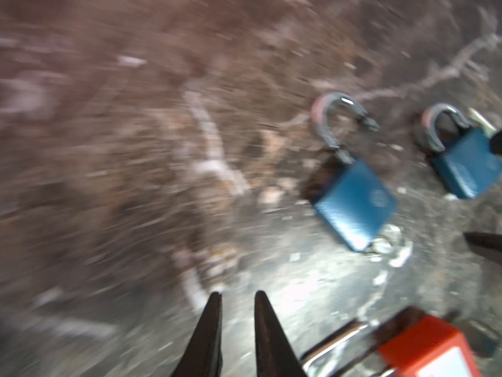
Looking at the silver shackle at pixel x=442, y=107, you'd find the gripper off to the left in this shot.
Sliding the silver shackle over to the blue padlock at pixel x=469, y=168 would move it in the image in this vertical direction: down.
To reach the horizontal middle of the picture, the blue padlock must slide left.
